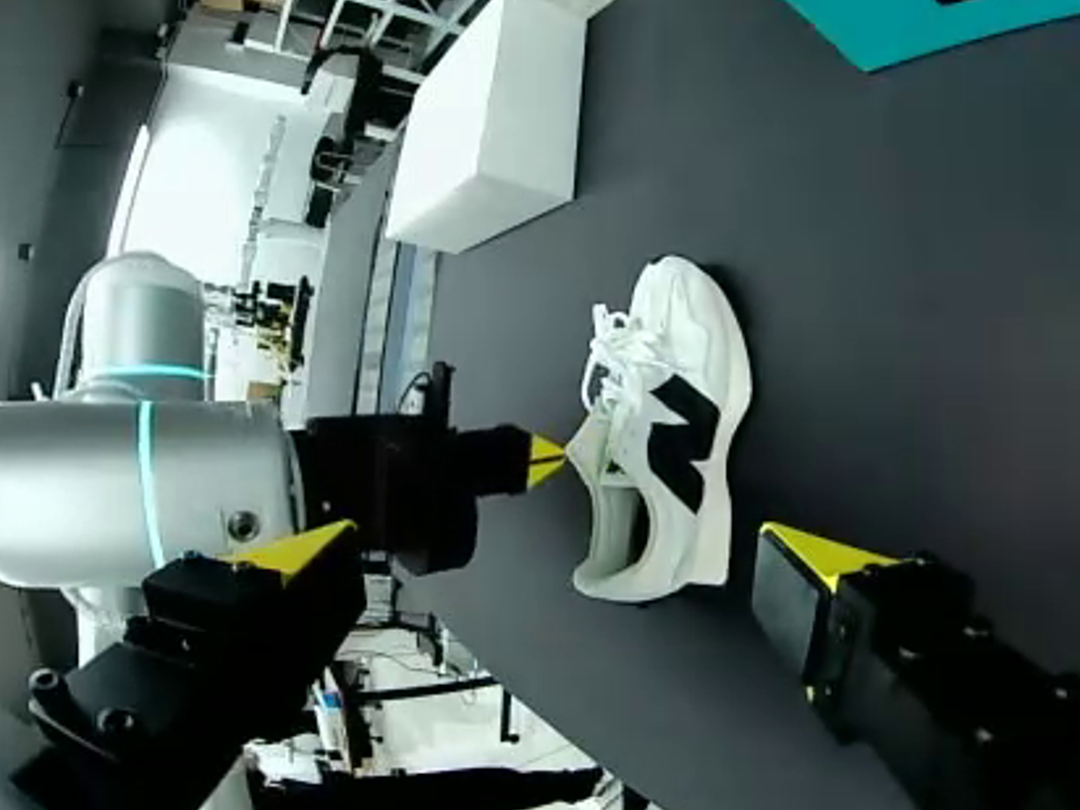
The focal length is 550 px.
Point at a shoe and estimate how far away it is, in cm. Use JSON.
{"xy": [664, 389], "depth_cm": 41.5}
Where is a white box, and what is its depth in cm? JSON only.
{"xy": [496, 114], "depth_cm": 63.5}
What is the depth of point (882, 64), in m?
0.339
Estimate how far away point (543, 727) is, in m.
1.802
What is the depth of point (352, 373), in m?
1.663
